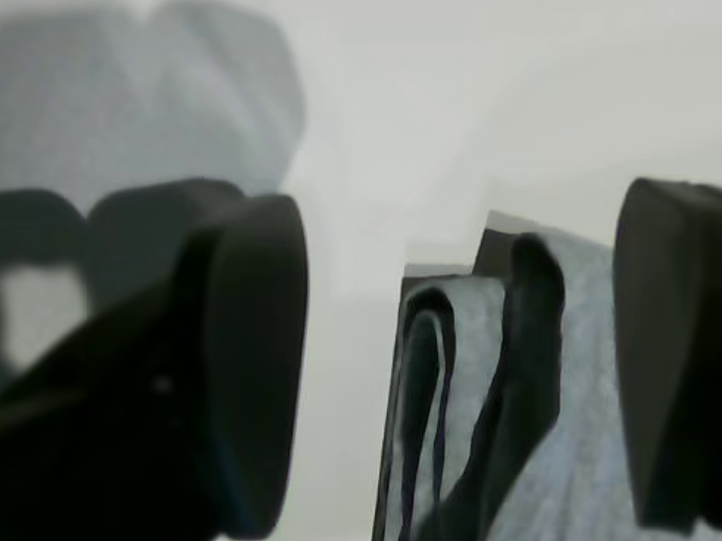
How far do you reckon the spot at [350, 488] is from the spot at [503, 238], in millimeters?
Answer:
Approximately 81 millimeters.
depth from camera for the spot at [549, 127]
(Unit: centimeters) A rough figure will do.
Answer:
Approximately 23 centimeters.
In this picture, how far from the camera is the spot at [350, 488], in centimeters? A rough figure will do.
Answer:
Approximately 21 centimeters.
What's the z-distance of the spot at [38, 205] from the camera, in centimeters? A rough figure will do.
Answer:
Approximately 18 centimeters.
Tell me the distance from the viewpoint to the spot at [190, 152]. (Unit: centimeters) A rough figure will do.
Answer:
Approximately 19 centimeters.
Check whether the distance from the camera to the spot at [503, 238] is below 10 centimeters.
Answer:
No.
